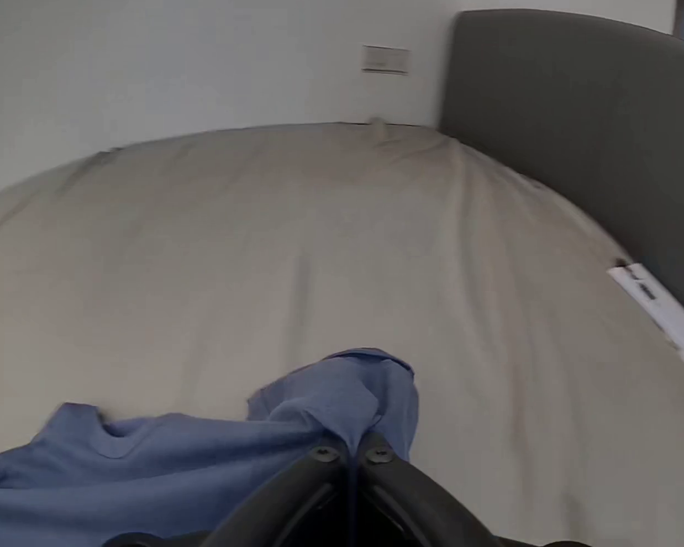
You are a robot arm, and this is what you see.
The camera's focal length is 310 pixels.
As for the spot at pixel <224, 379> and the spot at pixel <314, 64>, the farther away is the spot at pixel <314, 64>.
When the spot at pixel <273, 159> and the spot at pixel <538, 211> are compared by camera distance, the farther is the spot at pixel <273, 159>.
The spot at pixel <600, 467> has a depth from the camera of 0.19 m.
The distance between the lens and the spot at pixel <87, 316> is 0.31 m.
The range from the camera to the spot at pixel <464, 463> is 0.21 m.
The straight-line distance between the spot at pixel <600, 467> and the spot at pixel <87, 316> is 0.59 m.
